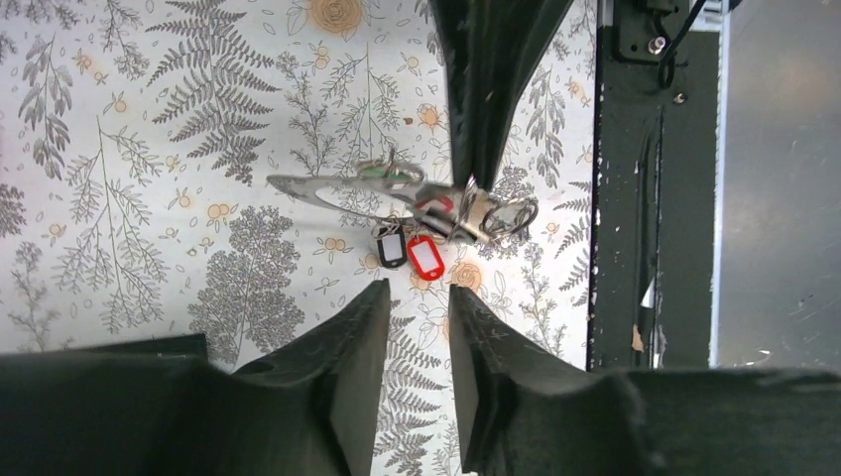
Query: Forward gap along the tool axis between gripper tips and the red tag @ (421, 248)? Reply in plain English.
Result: Along the tool axis, the red tag @ (421, 248) sits beyond the tool tip by 13.9 cm.
